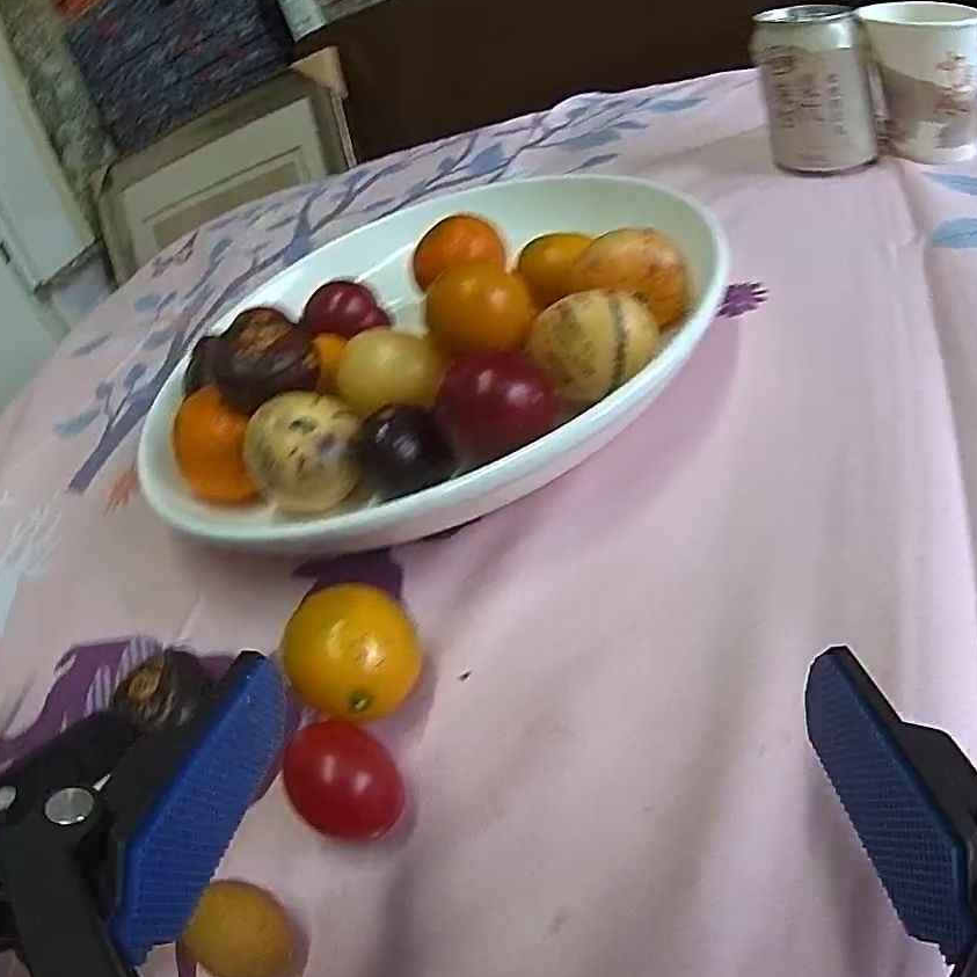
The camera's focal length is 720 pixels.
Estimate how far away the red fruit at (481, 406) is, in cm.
21.1
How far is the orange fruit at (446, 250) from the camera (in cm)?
32.5
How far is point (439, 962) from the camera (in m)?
0.130
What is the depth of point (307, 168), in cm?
115.3
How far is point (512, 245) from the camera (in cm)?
35.6
